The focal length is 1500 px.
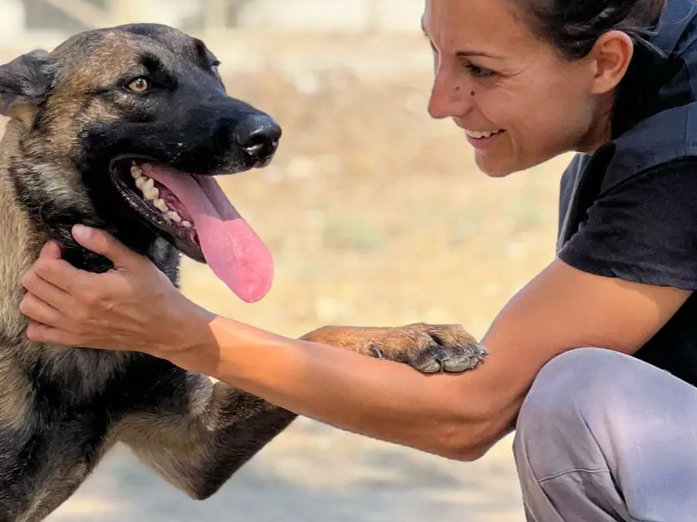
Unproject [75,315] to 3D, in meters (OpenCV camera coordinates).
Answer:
(-0.51, 0.10, 2.79)

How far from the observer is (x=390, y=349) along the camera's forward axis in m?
2.89

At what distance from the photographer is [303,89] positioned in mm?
11965

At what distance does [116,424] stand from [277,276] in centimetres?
449

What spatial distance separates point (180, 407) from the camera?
10.7 feet

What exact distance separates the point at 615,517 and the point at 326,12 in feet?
45.0

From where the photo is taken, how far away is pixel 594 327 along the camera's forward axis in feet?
8.64

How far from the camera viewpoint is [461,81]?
2756mm

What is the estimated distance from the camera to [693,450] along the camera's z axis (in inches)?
101

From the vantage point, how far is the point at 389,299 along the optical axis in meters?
7.31

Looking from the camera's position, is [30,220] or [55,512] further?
[55,512]

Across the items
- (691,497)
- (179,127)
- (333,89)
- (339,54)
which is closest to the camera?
(691,497)

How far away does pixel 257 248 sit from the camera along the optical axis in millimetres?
2933

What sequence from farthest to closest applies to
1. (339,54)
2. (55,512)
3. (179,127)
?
(339,54) → (55,512) → (179,127)

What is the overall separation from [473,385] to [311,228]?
20.2ft

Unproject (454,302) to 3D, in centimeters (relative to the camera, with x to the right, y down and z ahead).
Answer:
(51, 20, 726)

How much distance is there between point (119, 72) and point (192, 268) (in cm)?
464

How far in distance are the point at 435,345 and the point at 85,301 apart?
0.66 meters

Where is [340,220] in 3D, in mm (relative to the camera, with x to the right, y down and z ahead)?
(-46, -239, 8865)

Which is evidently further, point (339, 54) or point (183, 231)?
point (339, 54)

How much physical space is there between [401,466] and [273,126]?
104 inches

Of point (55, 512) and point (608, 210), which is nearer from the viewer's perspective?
point (608, 210)

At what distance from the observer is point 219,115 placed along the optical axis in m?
3.04
